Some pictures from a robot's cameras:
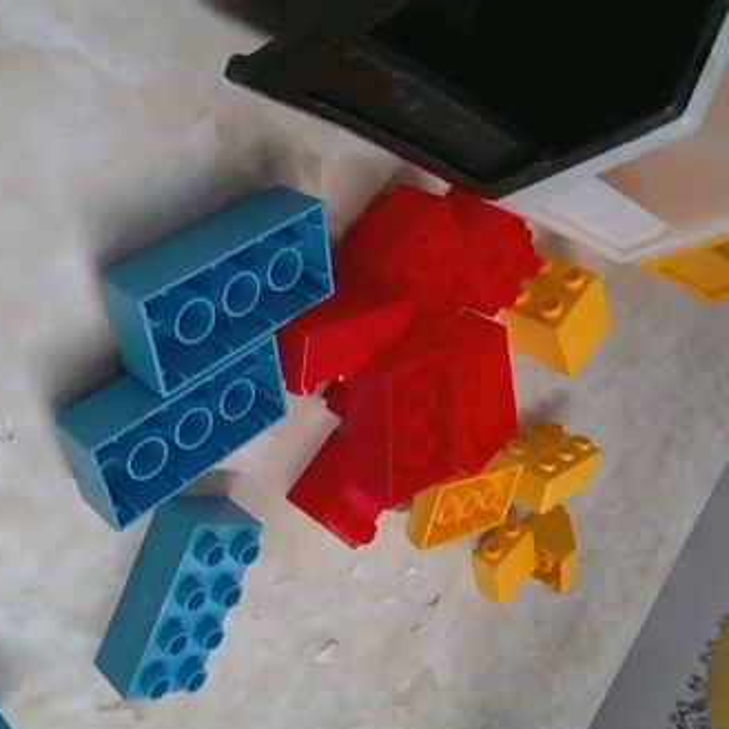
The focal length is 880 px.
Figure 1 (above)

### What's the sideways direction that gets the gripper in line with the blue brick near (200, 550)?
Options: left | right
left

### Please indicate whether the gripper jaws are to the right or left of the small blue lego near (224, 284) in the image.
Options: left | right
right

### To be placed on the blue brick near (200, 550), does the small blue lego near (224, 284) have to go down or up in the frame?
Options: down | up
down

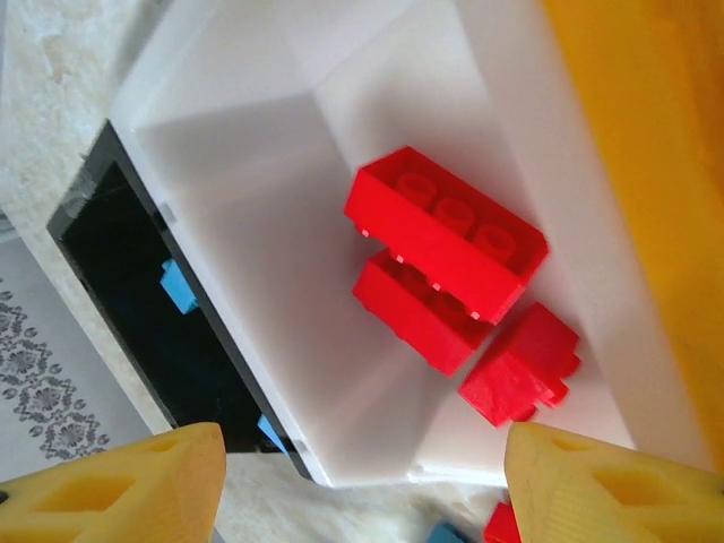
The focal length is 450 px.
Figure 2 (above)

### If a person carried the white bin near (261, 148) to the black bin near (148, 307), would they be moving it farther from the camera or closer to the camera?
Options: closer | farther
farther

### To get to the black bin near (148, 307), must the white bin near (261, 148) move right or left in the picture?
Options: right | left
left

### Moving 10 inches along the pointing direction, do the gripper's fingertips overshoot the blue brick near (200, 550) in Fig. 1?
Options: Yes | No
Yes

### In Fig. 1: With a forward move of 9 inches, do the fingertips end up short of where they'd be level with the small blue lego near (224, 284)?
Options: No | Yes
No

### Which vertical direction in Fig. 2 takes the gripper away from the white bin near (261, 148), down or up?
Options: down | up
down

